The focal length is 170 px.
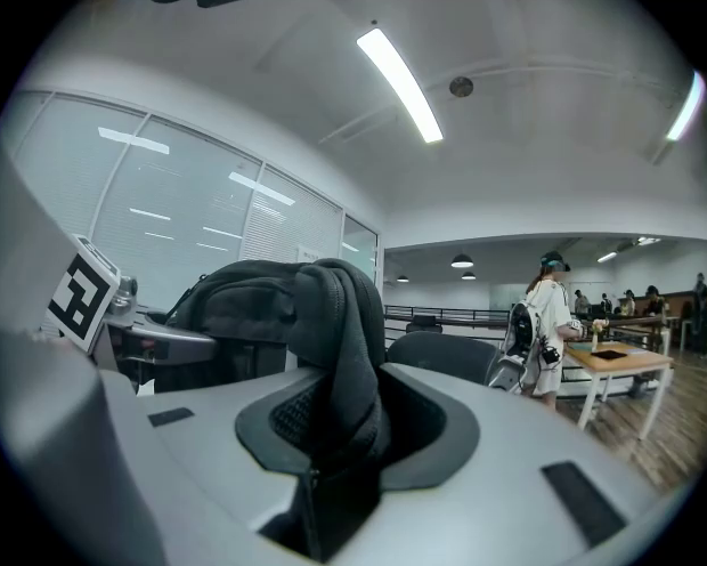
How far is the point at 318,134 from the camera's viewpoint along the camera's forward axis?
5.507 ft

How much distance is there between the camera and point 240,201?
1146mm

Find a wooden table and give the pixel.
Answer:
(612, 360)

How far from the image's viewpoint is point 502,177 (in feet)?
5.490

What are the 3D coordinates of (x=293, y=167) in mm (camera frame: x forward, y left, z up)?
(1493, 610, 1164)

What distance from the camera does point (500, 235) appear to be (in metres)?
1.742

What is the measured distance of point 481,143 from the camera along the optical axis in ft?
5.732

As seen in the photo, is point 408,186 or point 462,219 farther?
point 408,186

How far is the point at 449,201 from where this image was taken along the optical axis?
217.8 cm

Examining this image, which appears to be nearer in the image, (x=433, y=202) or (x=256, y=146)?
(x=256, y=146)

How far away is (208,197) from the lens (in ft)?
3.135

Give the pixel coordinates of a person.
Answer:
[549,324]

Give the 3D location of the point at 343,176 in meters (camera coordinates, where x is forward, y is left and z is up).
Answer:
(2.065, 0.136, 1.416)

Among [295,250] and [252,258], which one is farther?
[295,250]

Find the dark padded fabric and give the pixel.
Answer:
(338, 348)

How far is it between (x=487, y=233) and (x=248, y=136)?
2858 mm

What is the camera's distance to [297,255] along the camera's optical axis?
1590 millimetres

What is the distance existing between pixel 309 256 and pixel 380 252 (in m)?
1.420

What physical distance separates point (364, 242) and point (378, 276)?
59.5 cm

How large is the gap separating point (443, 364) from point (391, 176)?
328.3cm
